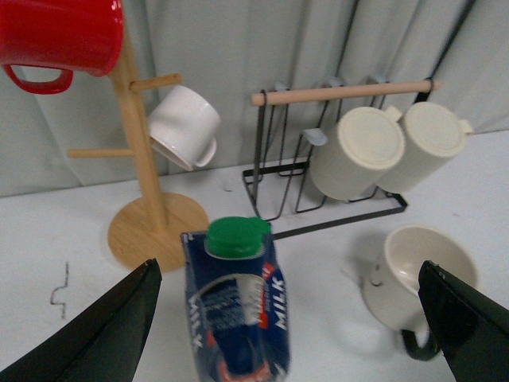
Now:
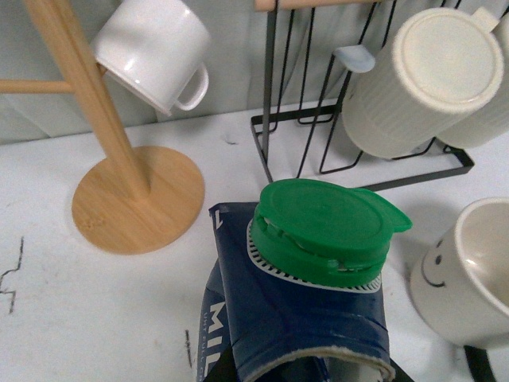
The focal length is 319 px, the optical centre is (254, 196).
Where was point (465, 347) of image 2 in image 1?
[402, 332]
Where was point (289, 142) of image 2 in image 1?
[272, 189]
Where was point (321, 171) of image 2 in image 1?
[297, 211]
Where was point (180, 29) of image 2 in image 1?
[203, 116]
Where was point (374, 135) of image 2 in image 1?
[332, 184]
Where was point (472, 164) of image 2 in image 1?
[407, 205]
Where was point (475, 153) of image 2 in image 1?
[409, 197]
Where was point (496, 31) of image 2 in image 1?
[400, 121]
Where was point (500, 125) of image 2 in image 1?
[414, 177]
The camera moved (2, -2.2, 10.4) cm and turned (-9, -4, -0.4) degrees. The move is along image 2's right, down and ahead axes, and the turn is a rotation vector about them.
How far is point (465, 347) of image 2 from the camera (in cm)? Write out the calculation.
Match in image 1: (402, 332)
Lens distortion: small
Corrected for the turn = (402, 332) rotated by (9, 4, 0.4) degrees = (420, 281)
Parallax in y = 281 − 347 = -66 px
Pixels from centre = 281 − 196 = 85 px
Depth = (focal length × move down − pixels from centre × move ahead) ÷ parallax = (319 × (-2.2) − 85 × 10.4) ÷ (-66) = (-701.8 − 884) ÷ (-66) = -1585.8 ÷ (-66) = 24.0 cm
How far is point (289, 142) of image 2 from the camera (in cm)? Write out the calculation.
Match in image 1: (272, 189)
Lens distortion: small
Corrected for the turn = (272, 189) rotated by (9, 4, 0.4) degrees = (295, 138)
Parallax in x = 295 − 289 = 6 px, too small to triangulate
Depth by eye ≈ 37.0 cm
